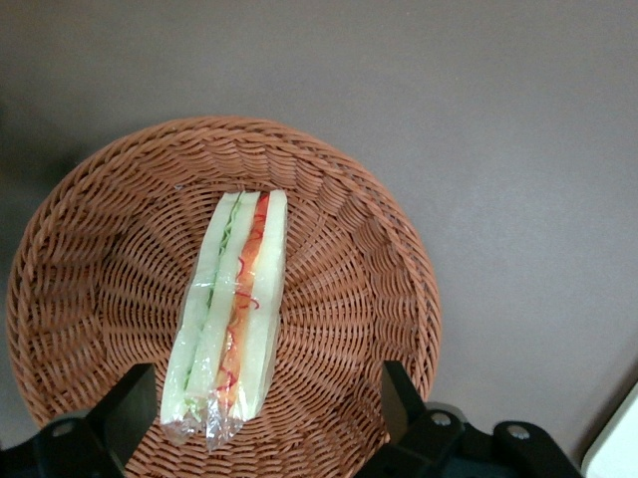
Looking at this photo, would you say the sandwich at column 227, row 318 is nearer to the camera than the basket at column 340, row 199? yes
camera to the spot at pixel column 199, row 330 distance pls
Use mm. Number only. 208
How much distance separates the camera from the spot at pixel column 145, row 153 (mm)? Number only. 244
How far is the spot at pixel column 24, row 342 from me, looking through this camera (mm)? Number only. 248
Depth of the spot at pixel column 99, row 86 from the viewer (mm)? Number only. 287
